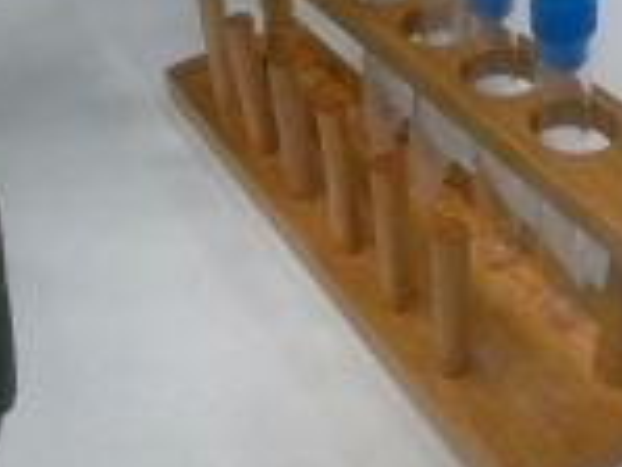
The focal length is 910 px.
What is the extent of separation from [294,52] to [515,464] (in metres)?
0.21

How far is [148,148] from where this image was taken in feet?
1.24

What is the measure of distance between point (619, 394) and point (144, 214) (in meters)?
0.18

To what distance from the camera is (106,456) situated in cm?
27.4

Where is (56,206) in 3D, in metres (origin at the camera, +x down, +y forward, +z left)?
(-0.011, 0.357, 0.098)

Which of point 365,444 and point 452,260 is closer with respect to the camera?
point 452,260

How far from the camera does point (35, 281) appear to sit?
328 millimetres

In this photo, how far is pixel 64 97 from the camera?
409mm

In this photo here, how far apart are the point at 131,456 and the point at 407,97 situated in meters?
0.15

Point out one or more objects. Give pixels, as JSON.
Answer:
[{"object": "wooden rack", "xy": [473, 243]}]

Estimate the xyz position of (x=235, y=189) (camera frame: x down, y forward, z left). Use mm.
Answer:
(-17, 353, 29)

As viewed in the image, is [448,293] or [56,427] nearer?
[448,293]

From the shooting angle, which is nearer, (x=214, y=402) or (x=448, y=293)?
(x=448, y=293)

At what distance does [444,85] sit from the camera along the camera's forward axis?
0.809 feet

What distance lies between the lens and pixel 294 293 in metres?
0.31

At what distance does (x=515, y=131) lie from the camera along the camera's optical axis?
0.23 metres

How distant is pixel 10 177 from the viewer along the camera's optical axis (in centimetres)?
37.2

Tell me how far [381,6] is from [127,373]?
0.463ft
